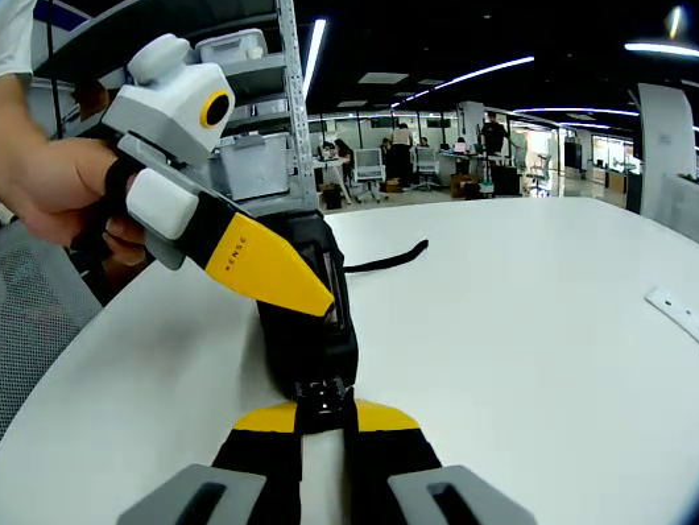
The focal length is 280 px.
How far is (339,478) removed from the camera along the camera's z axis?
87 millimetres

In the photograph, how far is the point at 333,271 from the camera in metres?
0.128

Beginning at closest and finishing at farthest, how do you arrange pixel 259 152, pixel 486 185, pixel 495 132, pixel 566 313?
pixel 566 313 → pixel 259 152 → pixel 486 185 → pixel 495 132

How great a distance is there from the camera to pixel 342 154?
14.383ft

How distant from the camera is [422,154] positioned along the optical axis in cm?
457.0

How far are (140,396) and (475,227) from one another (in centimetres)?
42.4

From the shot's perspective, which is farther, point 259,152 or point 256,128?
point 256,128

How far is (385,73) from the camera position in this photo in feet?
13.816

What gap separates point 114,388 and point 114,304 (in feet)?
0.579

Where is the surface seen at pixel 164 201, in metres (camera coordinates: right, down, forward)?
(-0.079, -0.027, 0.099)

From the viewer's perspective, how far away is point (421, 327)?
178 mm

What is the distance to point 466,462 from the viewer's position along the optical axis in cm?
8.5

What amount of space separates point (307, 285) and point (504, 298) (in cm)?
16.4

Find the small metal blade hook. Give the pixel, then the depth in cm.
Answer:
(325,393), 11.4 cm

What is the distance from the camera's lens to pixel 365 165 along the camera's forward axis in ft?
13.520

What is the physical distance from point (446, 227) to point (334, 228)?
16.9cm

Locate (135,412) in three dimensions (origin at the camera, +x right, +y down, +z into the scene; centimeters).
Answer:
(-12.4, 8.8, 10.9)

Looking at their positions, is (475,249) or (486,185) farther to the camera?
(486,185)
